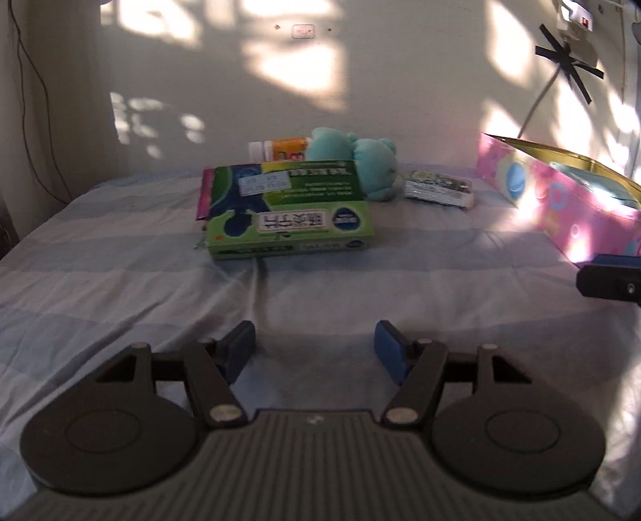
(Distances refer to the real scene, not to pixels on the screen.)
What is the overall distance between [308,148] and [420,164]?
0.792 feet

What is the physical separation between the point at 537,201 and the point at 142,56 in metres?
0.623

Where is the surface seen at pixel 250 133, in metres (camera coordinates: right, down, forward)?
(-0.104, -0.205, 0.458)

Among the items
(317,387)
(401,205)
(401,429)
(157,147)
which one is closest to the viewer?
(401,429)

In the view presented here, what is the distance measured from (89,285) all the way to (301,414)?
25.0 centimetres

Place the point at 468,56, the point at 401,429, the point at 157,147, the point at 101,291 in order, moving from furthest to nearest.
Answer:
the point at 157,147
the point at 468,56
the point at 101,291
the point at 401,429

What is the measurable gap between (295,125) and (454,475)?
48.7cm

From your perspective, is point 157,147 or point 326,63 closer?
point 326,63

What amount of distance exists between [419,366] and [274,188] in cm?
19.0

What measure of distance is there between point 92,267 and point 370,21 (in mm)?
492

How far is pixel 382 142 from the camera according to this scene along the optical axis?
1.119 ft

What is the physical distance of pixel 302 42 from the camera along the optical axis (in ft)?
1.218

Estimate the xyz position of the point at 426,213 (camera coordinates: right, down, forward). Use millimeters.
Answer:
(120, -47, 300)

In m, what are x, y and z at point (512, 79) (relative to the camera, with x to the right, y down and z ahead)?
(0.357, -0.319, 0.377)

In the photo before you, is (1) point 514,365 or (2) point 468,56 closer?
(1) point 514,365

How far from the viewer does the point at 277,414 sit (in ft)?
0.197

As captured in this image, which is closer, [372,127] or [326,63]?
[326,63]

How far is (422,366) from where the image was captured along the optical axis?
0.268 ft

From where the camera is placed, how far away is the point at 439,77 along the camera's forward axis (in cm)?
39.4

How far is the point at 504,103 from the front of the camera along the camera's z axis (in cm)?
40.6

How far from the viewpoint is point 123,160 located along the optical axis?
1.543ft

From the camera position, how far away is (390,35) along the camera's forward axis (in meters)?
0.359

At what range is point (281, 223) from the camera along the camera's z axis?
223 millimetres
